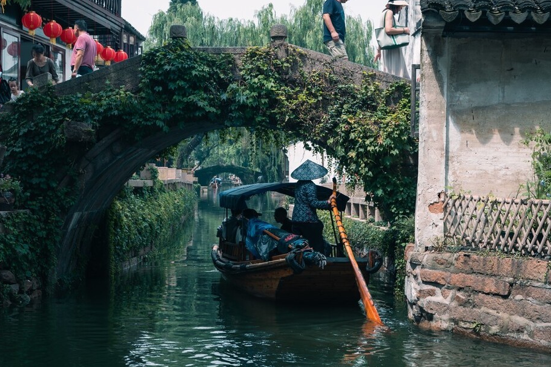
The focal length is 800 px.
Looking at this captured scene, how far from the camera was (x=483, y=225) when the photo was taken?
981cm

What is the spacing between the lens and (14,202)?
501 inches

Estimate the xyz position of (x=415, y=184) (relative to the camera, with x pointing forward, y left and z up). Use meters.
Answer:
(13.13, -2.27, -0.02)

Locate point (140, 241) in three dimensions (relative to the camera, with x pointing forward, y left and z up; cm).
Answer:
(2013, 341, -146)

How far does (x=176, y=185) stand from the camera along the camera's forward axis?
34.4 m

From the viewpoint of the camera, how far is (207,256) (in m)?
22.6

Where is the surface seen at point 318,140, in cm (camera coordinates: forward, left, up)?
(1369, -73, 73)

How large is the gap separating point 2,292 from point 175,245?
46.0 ft

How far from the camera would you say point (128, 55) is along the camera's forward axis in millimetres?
25058

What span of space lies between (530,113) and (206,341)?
16.8 feet

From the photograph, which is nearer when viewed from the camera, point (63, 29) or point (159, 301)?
point (159, 301)

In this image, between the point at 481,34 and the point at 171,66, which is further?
the point at 171,66

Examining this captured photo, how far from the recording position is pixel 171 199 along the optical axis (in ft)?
91.6

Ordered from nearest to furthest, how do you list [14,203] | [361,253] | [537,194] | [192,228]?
1. [537,194]
2. [14,203]
3. [361,253]
4. [192,228]

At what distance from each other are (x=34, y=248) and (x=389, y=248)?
677 centimetres

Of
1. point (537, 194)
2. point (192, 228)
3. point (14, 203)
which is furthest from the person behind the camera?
point (192, 228)

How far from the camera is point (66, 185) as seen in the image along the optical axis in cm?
1369

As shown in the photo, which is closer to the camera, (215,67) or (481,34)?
(481,34)

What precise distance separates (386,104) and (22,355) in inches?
283

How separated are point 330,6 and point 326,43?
2.07 feet

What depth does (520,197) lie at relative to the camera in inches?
416

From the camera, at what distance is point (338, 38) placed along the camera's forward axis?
1399 centimetres

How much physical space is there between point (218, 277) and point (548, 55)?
9431mm
